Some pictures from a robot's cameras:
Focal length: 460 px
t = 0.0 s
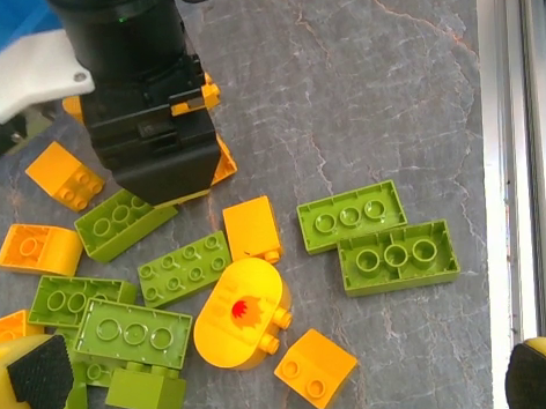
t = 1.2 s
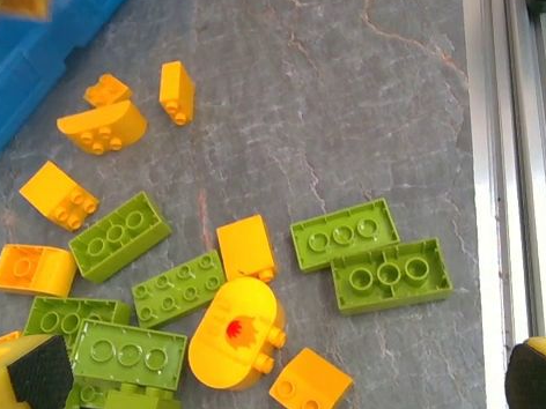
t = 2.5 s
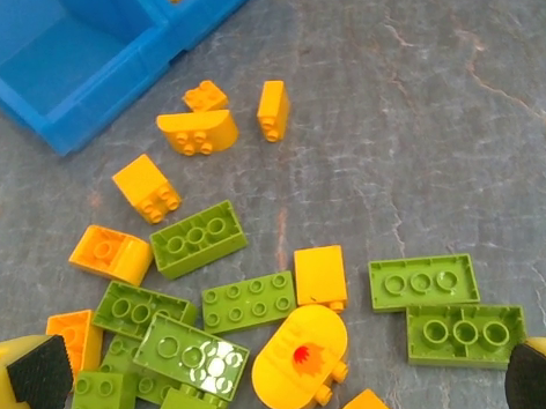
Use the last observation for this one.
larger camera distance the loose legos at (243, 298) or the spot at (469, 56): The spot at (469, 56)
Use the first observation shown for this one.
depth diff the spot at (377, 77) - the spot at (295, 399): 7.6cm
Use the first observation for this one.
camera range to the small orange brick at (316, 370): 23.8cm
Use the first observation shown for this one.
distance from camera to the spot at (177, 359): 27.5cm
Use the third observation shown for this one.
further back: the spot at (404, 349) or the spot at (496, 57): The spot at (496, 57)
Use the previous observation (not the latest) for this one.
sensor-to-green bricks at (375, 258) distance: 27.6cm
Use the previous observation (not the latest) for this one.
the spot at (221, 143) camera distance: 35.8cm
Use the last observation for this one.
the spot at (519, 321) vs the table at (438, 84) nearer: The spot at (519, 321)
